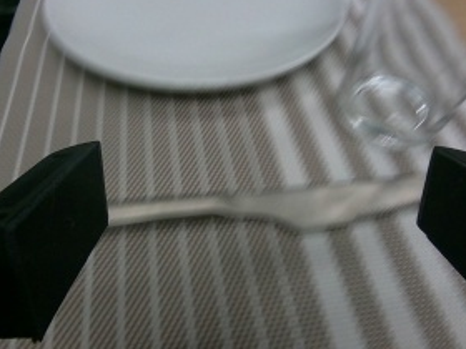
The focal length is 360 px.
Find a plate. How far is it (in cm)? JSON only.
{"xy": [198, 12], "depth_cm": 25.9}
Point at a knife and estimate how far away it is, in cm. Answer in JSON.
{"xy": [293, 206], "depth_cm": 16.3}
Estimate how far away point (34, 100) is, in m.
0.206
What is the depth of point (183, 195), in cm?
16.9
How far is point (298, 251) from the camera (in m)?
0.154
